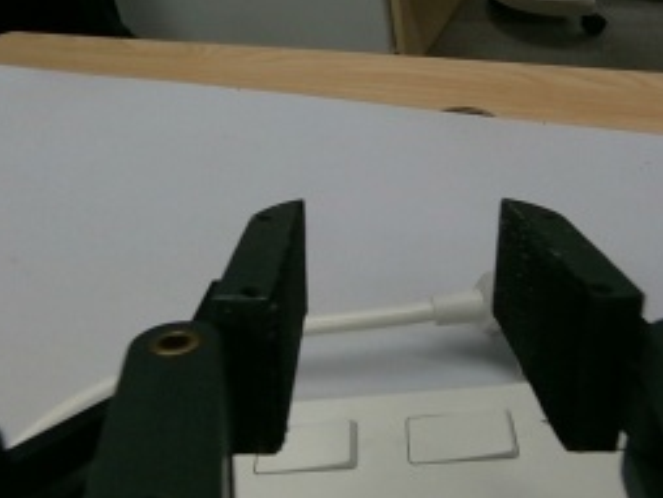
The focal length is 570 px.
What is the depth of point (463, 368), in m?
0.200
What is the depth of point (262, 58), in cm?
46.6
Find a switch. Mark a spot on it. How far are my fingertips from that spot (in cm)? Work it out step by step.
Where the fingertips would meet: pixel (398, 241), depth ≈ 11.2 cm
Switch: pixel (460, 436), depth ≈ 15.7 cm
Ahead = object depth − fingertip depth = 15.7 − 11.2 = 4.5 cm
Right of the fingertips ≈ 2.1 cm
Down from the fingertips ≈ 5.7 cm
Total distance = √(ahead² + right² + down²) = √(4.5² + 2.1² + 5.7²) = 7.6 cm
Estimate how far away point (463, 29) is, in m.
1.775
